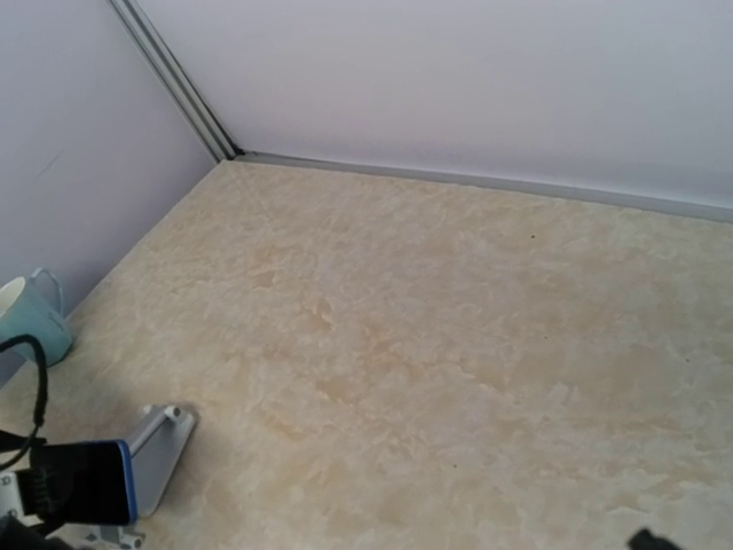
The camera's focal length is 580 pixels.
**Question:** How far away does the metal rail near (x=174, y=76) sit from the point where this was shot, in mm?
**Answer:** Approximately 910 mm

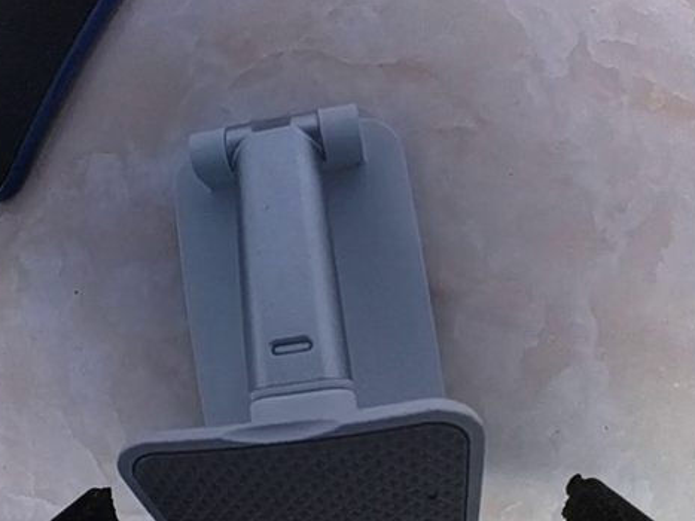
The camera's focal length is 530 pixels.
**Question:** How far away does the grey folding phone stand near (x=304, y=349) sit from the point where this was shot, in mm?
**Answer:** Approximately 105 mm

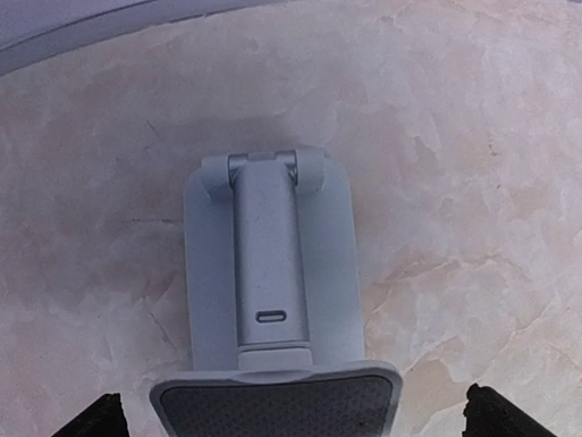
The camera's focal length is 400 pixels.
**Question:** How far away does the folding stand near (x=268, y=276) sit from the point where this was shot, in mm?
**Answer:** Approximately 123 mm

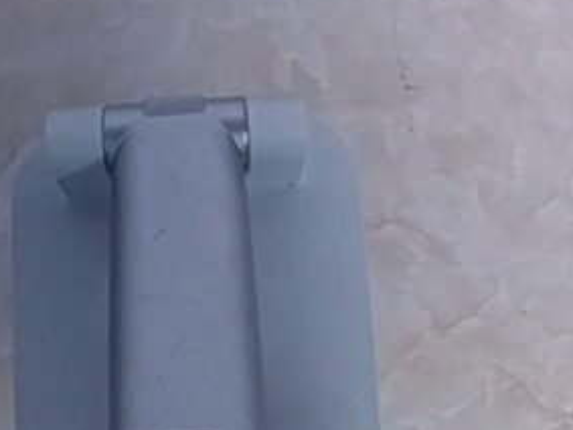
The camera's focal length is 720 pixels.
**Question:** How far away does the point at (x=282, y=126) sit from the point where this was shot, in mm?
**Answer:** Approximately 117 mm

